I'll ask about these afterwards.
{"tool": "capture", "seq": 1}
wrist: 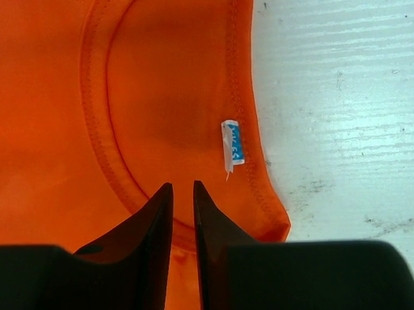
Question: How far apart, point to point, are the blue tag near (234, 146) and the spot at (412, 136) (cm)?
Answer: 8.5

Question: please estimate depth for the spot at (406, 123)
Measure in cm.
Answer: 14.8

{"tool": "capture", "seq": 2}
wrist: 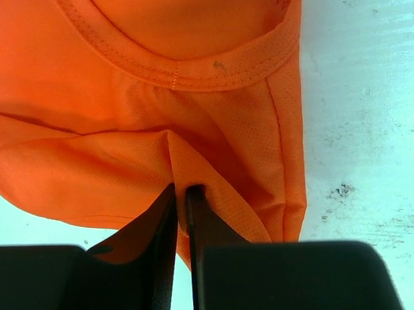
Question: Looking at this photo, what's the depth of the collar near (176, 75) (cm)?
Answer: 13.3

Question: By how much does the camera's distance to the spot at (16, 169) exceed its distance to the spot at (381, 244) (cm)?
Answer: 3.9

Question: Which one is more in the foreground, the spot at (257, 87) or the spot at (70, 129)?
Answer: spot at (257, 87)

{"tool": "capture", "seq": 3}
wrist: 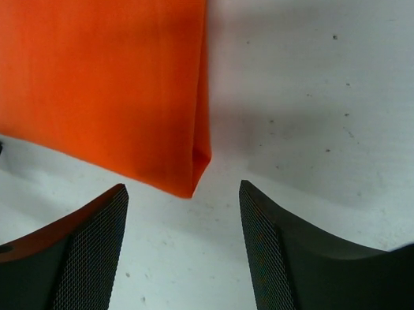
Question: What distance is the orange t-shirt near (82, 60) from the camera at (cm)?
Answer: 18.1

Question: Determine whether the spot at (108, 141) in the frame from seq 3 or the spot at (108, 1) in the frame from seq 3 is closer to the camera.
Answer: spot at (108, 1) in the frame from seq 3

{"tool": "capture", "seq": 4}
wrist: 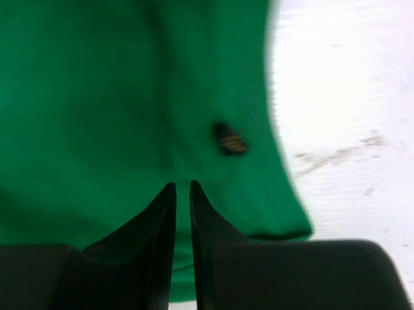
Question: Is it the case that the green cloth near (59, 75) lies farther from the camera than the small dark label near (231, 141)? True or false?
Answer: False

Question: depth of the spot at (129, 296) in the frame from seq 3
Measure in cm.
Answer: 28.6

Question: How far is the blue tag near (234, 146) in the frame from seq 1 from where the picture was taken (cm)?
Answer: 16.6

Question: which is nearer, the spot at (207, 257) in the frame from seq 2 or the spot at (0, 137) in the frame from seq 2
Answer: spot at (207, 257) in the frame from seq 2

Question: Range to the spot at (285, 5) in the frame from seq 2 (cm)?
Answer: 11.1

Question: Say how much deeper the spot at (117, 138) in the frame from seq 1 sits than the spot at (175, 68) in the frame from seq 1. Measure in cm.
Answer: 2.3

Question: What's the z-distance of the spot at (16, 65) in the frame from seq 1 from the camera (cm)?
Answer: 16.2

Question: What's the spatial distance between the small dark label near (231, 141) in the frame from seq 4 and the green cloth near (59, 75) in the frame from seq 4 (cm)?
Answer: 7.8

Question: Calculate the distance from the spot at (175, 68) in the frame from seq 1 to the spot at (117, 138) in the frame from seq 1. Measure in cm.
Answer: 5.4

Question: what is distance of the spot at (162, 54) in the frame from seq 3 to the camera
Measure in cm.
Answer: 15.0

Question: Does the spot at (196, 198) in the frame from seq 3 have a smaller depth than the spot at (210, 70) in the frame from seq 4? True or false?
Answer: False

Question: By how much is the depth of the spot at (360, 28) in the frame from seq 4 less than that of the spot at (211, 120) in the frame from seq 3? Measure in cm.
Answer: 4.0

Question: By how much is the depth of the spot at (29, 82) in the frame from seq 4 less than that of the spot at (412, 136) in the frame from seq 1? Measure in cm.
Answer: 2.9

